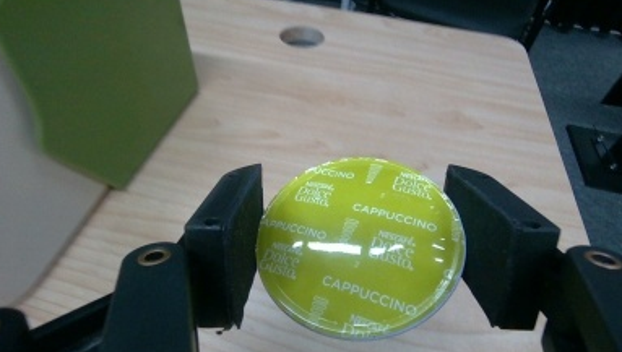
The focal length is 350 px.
Distance of the spot at 122,239 from the lens? Report lengths in inches. Round it.
The depth is 8 in.
Distance of the spot at 80,127 from the lens? Report lengths in inches. Round it.
The depth is 7 in.
Distance of the spot at 120,23 from the lens? Report lengths in inches. Round it.
The depth is 8 in.
Distance of the spot at 207,343 from the lens? Report lengths in inches. Round it.
The depth is 7 in.
Distance of the spot at 348,49 from the lens? Report lengths in inches. Round it.
The depth is 15 in.
Distance of the spot at 195,184 from the lens? Report lengths in inches. Round it.
The depth is 10 in.
Give the 3D distance separating the spot at 195,184 and the spot at 120,23. Report lengths in inches. Round it.
Roughly 4 in.
